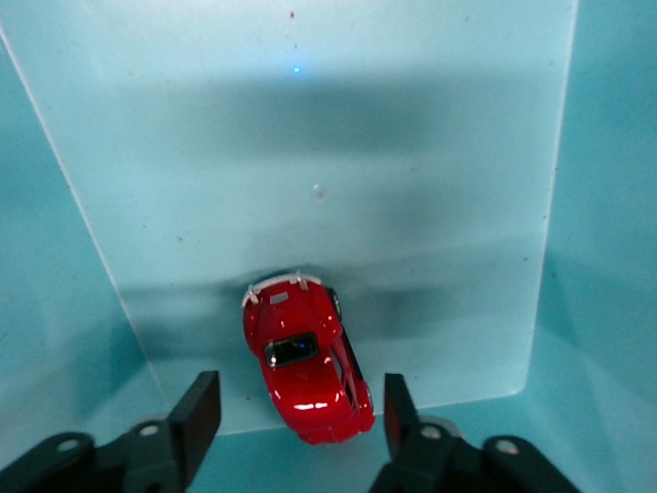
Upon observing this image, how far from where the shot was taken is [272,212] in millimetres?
193

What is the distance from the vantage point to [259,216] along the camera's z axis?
0.19 meters

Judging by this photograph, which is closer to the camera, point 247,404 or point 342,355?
point 342,355

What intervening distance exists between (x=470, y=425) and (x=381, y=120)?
19.1 cm

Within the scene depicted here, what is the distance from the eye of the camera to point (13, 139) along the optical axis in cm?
15.5

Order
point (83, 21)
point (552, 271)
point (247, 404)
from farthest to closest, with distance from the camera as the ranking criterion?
1. point (247, 404)
2. point (552, 271)
3. point (83, 21)

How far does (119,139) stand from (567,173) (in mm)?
202

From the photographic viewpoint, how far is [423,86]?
17.2 centimetres

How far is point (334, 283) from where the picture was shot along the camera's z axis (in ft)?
0.70

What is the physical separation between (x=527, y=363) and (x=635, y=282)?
10.9 centimetres

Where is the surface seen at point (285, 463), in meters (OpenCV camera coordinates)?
(-0.027, 0.128, 0.235)

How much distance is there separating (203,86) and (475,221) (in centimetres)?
14.3

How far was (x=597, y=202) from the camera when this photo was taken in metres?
0.17

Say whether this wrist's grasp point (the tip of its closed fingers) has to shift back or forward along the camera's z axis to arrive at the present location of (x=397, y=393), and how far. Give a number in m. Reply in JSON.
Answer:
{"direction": "back", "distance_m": 0.028}

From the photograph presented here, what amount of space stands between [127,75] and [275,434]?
0.22 m

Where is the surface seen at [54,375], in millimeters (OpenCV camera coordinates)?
(-116, 54, 165)

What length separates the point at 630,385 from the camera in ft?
0.53

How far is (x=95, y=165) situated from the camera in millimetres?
177

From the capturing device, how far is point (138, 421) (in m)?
0.22

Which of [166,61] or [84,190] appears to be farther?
[84,190]

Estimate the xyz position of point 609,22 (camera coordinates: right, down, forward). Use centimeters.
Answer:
(10.3, -8.4, 14.7)

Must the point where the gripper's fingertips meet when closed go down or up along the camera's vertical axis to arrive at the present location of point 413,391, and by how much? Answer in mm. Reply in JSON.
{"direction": "down", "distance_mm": 31}

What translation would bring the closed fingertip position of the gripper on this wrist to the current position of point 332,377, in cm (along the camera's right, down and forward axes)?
(1.1, 0.0, 1.9)

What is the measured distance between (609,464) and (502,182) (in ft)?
0.46

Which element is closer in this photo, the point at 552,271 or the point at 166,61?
the point at 166,61

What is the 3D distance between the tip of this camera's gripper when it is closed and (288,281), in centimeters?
5.5

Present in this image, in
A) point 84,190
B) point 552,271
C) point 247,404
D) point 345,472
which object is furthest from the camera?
point 247,404
